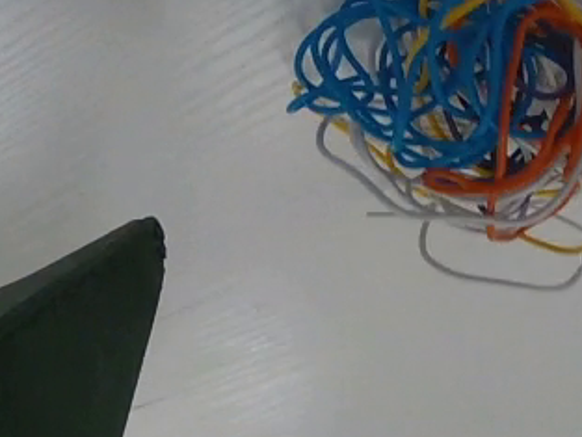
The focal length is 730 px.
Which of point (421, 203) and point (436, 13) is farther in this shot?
point (421, 203)

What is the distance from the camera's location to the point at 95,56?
20.2cm

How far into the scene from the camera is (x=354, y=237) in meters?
0.246

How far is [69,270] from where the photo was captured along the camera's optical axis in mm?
118

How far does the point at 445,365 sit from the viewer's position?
0.297 m

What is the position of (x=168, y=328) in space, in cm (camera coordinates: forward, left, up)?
(28.4, 4.5, -4.0)

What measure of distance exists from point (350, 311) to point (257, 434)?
0.093m

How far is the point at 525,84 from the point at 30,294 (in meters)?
0.115

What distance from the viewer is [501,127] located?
16.6 cm

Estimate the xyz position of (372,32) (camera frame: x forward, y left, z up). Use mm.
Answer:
(188, -21, 48)

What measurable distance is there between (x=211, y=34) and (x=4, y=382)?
0.404 ft

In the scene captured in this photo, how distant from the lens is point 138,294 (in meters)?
0.138

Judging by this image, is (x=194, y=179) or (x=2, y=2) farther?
(x=194, y=179)

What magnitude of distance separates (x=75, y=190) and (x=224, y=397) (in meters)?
0.119

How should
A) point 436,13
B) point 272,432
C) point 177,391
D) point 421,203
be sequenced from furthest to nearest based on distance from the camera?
point 272,432, point 177,391, point 421,203, point 436,13

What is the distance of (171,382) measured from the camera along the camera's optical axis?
0.308 metres

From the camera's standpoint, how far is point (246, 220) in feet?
0.797

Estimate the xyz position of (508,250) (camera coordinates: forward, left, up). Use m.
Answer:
(0.248, -0.074, -0.011)

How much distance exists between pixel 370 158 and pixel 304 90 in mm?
29

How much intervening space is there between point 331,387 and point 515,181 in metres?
0.159

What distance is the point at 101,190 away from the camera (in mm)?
237

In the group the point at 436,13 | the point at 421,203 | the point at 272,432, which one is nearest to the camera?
the point at 436,13

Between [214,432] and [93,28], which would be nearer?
[93,28]
